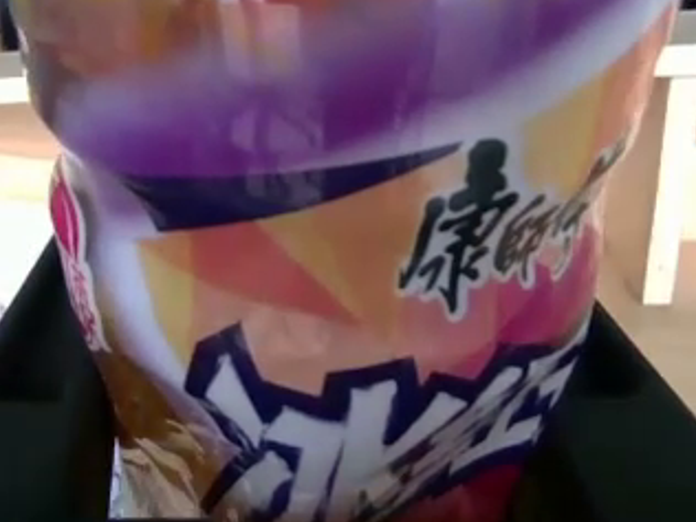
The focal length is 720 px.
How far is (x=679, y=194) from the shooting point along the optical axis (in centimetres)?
52.0

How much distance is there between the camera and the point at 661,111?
510mm

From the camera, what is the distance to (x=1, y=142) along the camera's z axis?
0.652 m

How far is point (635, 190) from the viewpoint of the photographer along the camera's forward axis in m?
0.574

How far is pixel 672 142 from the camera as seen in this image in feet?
1.670
